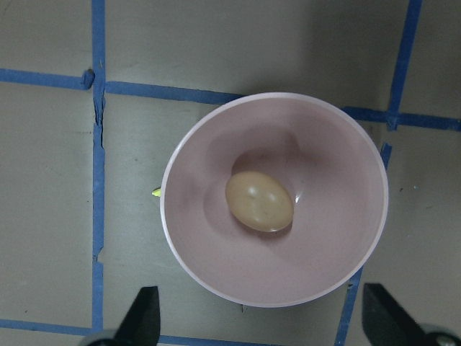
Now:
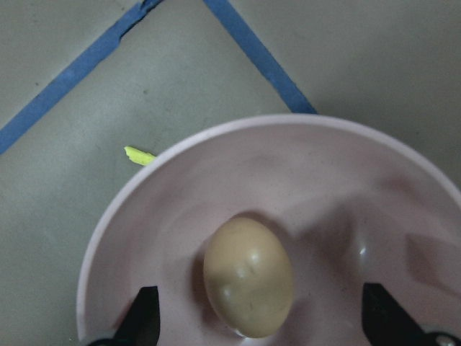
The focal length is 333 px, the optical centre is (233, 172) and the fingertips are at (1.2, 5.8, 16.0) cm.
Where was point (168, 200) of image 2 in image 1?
[189, 200]
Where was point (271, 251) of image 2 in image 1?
[257, 180]
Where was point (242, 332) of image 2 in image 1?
[275, 228]
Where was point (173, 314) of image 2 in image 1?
[244, 248]
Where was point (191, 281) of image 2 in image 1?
[239, 226]
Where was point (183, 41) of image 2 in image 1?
[129, 120]
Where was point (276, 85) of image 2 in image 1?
[191, 99]
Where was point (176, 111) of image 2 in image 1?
[158, 155]
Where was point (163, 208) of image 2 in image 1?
[190, 205]
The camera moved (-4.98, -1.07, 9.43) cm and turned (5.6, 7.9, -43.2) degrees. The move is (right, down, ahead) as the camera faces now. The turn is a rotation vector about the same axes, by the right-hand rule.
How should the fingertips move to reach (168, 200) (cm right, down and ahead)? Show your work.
Match in image 1: (189, 200)
Lens distortion: small
With the camera's turn undone = (189, 200) rotated by (-5.6, -7.9, 43.2) degrees = (125, 175)
Parallax in x = 125 - 168 = -43 px
Pixels from centre = 125 - 233 = -108 px
Depth = (focal length · move right - pixels from centre · move ahead) / parallax = (333 · (-4.98) - (-108) · 9.43) / (-43) = (-1658.34 - (-1018.44)) / (-43) = -639.9 / (-43) = 14.9 cm
Right of the camera = (x - centre x) · depth / focal length = (168 - 233) · 14.9 / 333 = -2.9 cm
Down from the camera = (y - centre y) · depth / focal length = (200 - 172) · 14.9 / 333 = 1.3 cm
From the fingertips = (right, down, depth) - fingertips = (-2.9, 1.3, 14.9) - (1.2, 5.8, 16.0) = (-4.1, -4.5, -1.1) cm
Between the fingers? no
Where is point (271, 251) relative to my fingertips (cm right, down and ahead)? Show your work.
Match in image 1: (257, 180)
Lens distortion: small
With the camera's turn undone = (257, 180) rotated by (-5.6, -7.9, 43.2) degrees = (191, 208)
Parallax in x = 191 - 271 = -80 px
Pixels from centre = 191 - 233 = -42 px
Depth = (focal length · move right - pixels from centre · move ahead) / parallax = (333 · (-4.98) - (-42) · 9.43) / (-80) = (-1658.34 - (-396.06)) / (-80) = -1262.28 / (-80) = 15.8 cm
Right of the camera = (x - centre x) · depth / focal length = (271 - 233) · 15.8 / 333 = 1.8 cm
Down from the camera = (y - centre y) · depth / focal length = (251 - 172) · 15.8 / 333 = 3.7 cm
From the fingertips = (right, down, depth) - fingertips = (1.8, 3.7, 15.8) - (1.2, 5.8, 16.0) = (0.6, -2.1, -0.2) cm
Between the fingers? no
